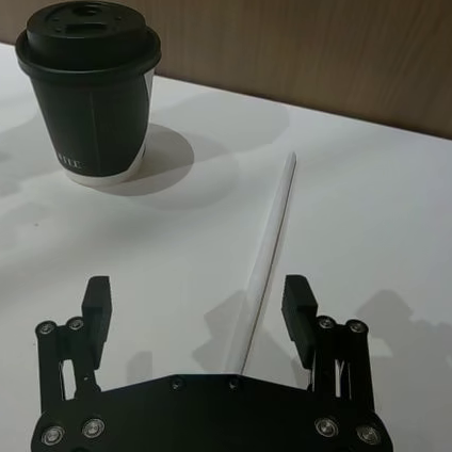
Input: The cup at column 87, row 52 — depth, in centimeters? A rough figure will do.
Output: about 23 centimeters
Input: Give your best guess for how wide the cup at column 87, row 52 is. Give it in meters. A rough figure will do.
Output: about 0.08 meters
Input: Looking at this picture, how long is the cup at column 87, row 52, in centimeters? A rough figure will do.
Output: about 12 centimeters
